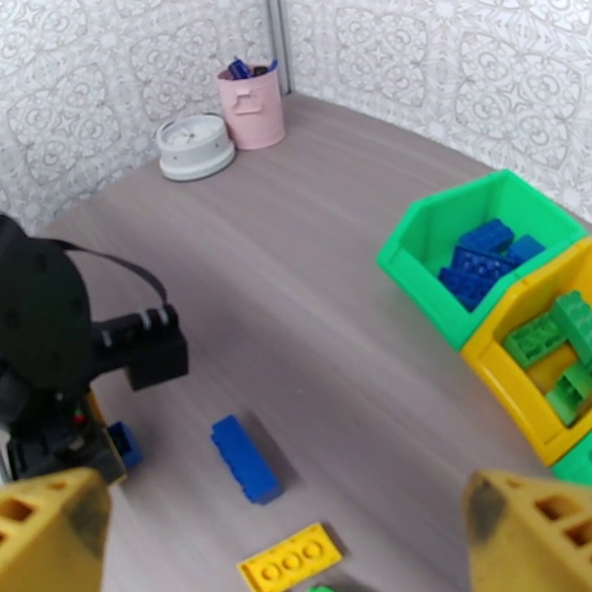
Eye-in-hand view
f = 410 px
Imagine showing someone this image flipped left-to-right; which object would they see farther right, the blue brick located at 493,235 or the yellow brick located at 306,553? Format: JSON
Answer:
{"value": "the yellow brick"}
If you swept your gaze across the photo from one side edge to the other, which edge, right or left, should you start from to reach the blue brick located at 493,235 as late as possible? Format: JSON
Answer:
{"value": "left"}
